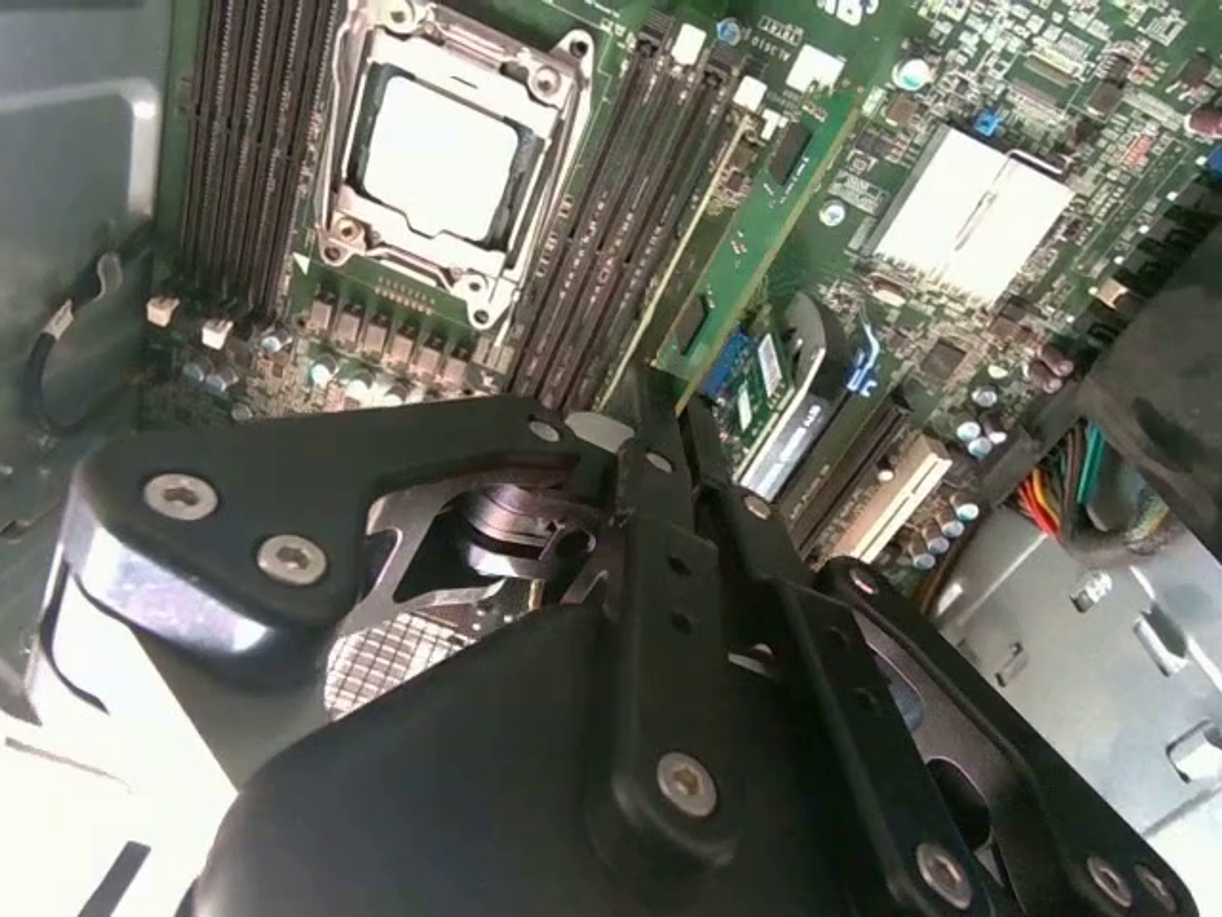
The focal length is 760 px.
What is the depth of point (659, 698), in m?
0.073
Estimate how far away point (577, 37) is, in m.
0.221
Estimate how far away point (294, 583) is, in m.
0.072
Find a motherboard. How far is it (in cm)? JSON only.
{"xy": [867, 218], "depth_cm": 24.3}
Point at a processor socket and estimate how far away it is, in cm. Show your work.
Location: (455, 132)
Opposite edges: (330, 142), (563, 185)
Span in the image = sqrt((563 - 330)^2 + (185 - 142)^2) = 237 px
Actual span: about 7.6 cm
Depth = focal length * actual span / span in the image = 760 * 7.6 / 237 = 24.4 cm
